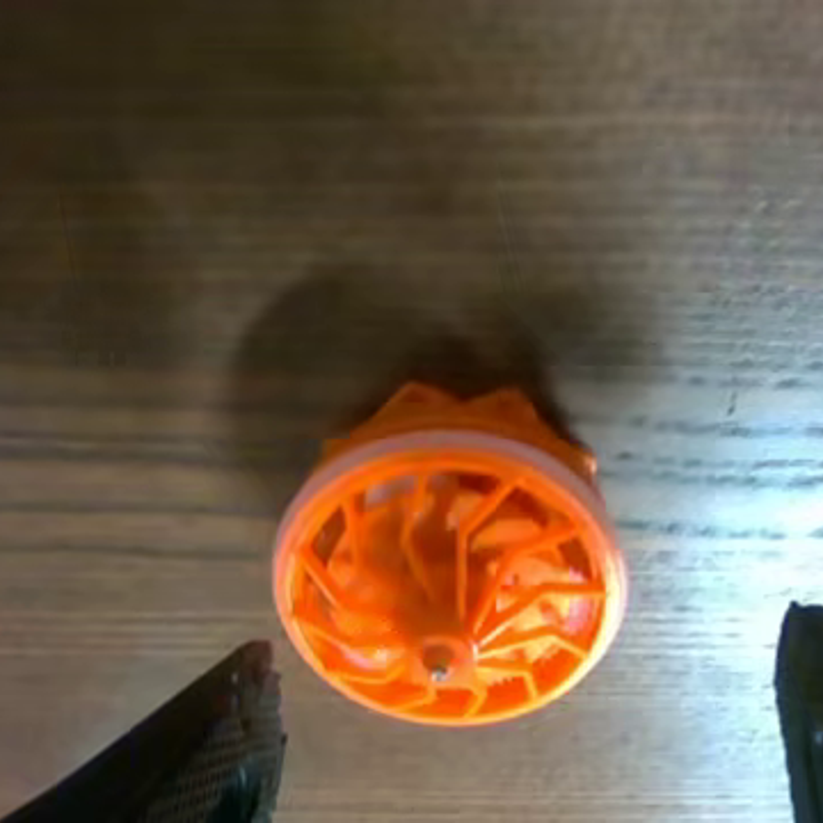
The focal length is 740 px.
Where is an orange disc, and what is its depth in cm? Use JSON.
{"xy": [453, 584], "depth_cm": 10.0}
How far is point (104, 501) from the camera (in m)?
0.127
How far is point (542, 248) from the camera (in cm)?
10.8
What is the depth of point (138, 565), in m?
0.132
